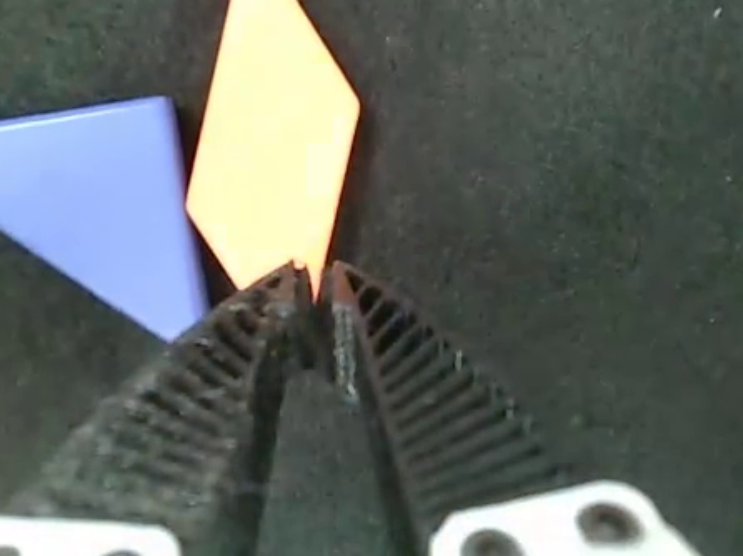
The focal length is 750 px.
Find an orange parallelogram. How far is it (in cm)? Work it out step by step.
Location: (284, 109)
Endpoints: (208, 101), (353, 133)
Size in the image = √((353 - 208)² + (133 - 101)²) = 148 px
Real size ≈ 2.7 cm
Depth = focal length · real size / size in the image = 750 · 2.7 / 148 = 13.7 cm
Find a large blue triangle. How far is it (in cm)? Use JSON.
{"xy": [80, 183], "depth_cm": 13.4}
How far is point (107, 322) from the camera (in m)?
0.140
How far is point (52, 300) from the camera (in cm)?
13.9
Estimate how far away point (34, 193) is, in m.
0.134
